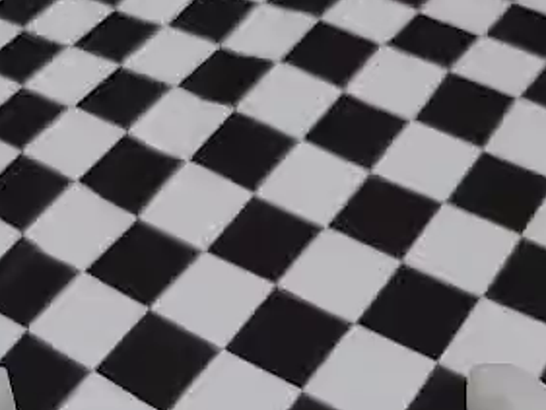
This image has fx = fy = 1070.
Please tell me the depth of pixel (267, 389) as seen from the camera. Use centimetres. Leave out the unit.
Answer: 21.6
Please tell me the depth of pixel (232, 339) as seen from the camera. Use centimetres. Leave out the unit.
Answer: 22.5
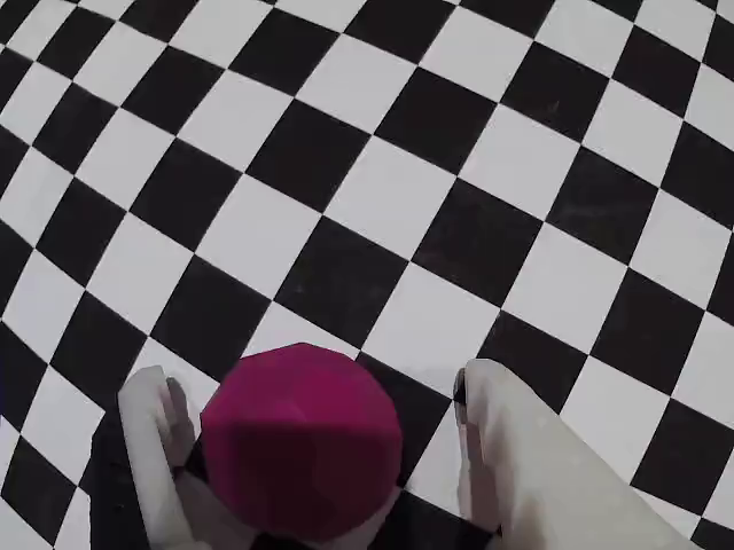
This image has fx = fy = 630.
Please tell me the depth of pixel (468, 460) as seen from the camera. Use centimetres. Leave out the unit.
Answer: 11.5
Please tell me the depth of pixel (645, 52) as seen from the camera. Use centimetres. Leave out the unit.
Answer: 13.6
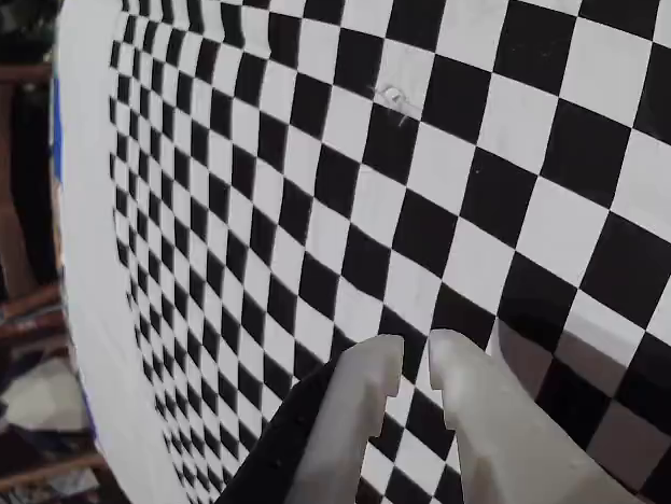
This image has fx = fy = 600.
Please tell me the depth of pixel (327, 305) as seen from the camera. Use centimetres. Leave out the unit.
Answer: 21.0
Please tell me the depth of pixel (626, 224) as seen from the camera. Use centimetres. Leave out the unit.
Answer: 11.6
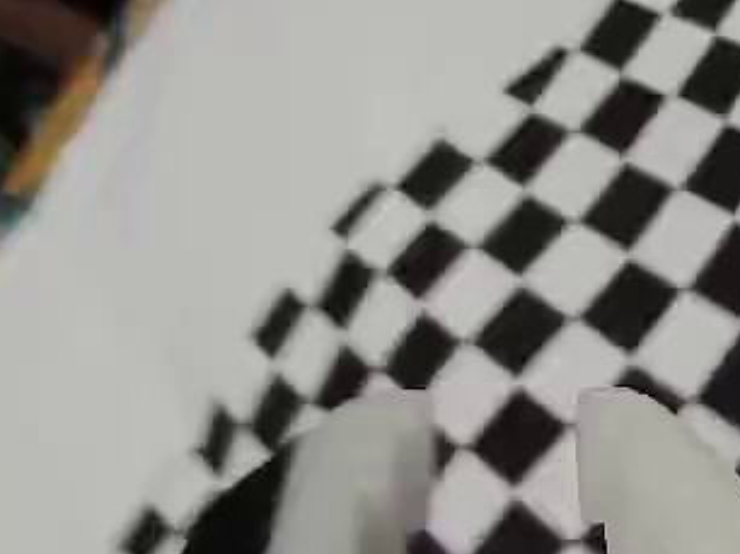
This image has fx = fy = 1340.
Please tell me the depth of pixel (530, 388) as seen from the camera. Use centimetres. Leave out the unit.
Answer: 30.3
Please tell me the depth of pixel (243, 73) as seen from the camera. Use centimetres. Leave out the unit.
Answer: 46.8
